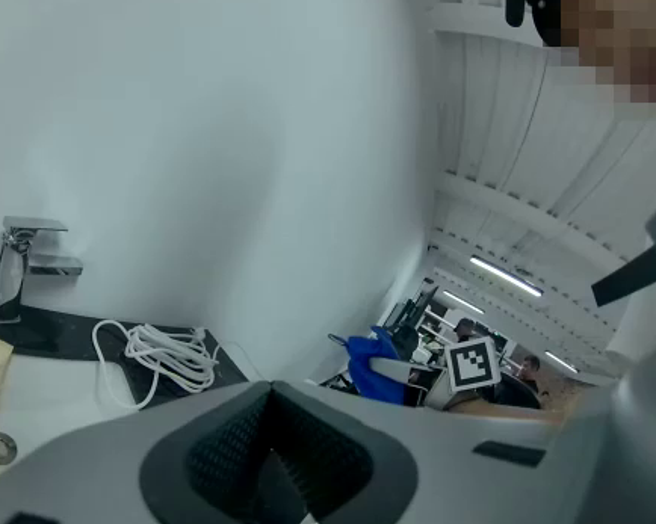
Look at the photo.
Question: how far the surface at (151, 402) from the surface at (215, 271)
Answer: 512 millimetres

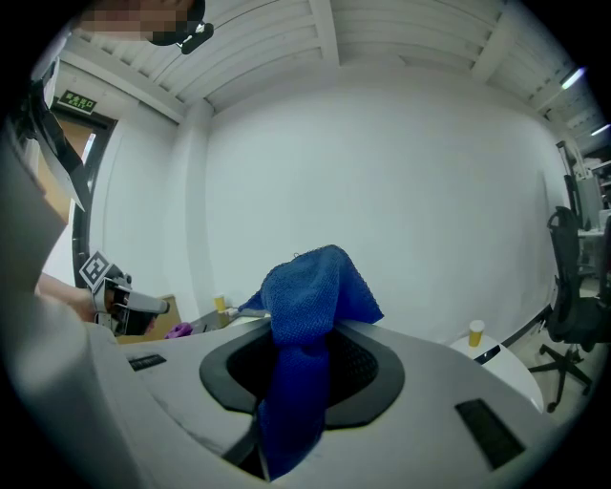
Question: how far the surface at (372, 145) from the surface at (332, 180)
Answer: 487 millimetres

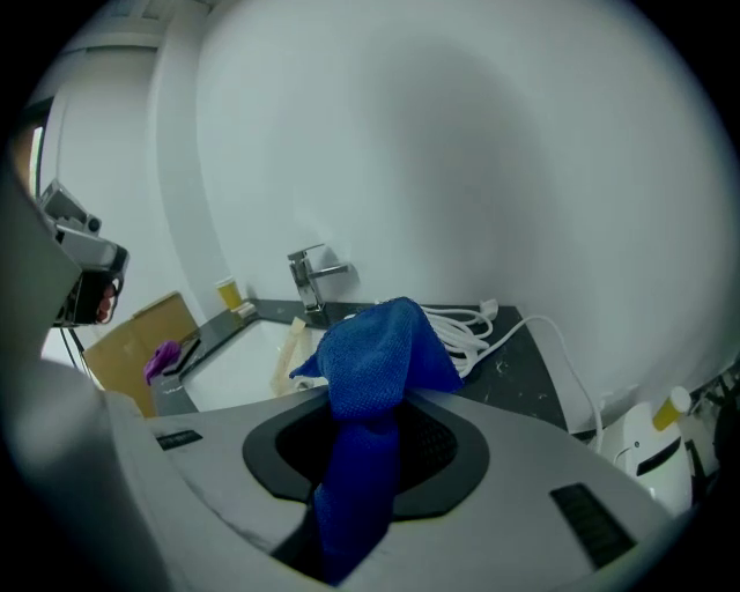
Question: how far the surface at (313, 171) from the surface at (475, 317)
Answer: 573 millimetres

